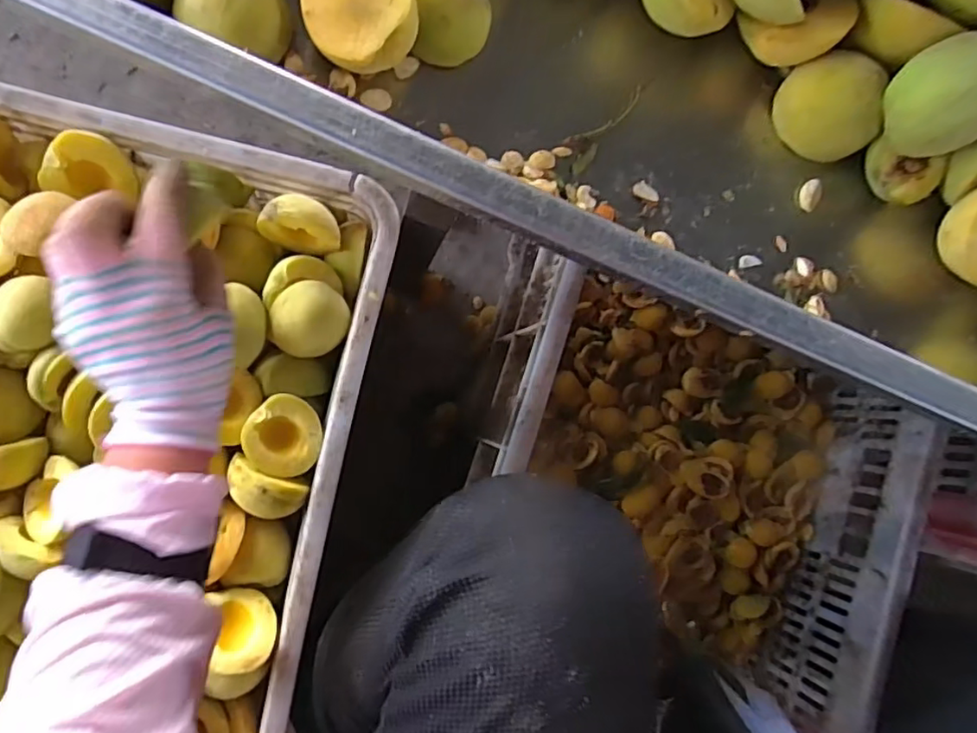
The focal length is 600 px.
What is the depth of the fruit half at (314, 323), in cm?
46.1
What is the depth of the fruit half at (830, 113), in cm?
35.8
